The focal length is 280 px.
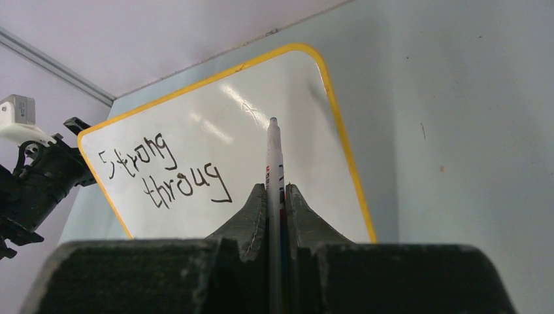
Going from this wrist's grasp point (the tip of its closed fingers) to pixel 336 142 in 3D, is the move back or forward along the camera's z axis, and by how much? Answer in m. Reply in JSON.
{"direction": "forward", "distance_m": 0.087}

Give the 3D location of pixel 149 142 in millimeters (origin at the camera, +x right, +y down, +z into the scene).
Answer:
(-148, -18, 320)

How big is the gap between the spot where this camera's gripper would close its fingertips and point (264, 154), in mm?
121

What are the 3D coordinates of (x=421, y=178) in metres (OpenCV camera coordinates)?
(0.176, 0.025, 0.347)

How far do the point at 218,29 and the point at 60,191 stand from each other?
46.9 centimetres

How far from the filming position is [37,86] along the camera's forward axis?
2.530ft

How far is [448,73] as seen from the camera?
0.386 metres

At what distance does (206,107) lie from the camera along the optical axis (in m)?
0.272

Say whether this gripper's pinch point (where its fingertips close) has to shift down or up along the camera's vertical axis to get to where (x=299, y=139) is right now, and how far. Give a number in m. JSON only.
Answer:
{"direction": "up", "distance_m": 0.034}

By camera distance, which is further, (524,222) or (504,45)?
(504,45)

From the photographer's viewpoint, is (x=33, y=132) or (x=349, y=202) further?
(x=33, y=132)

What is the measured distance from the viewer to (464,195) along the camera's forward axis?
316 millimetres

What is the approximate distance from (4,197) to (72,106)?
62.2 cm

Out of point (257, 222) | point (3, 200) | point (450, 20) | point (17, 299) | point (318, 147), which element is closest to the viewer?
point (257, 222)

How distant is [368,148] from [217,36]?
0.480 metres

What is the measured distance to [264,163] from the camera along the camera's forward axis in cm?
27.2

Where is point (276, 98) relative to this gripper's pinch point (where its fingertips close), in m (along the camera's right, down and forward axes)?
(-0.002, -0.068, 0.091)

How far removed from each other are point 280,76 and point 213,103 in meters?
0.074

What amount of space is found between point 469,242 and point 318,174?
187 mm

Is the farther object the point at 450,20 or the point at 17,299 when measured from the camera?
the point at 17,299

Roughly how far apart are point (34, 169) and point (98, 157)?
0.310 ft

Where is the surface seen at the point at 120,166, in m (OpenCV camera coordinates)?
(-0.203, 0.010, 0.356)

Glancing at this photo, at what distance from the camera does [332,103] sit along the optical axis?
0.739ft

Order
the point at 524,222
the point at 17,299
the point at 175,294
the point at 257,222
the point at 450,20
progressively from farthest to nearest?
the point at 17,299 → the point at 450,20 → the point at 524,222 → the point at 257,222 → the point at 175,294

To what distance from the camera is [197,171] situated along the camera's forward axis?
0.309m

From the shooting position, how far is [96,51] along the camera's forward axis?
2.446ft

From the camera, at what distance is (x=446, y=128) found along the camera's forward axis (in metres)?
0.356
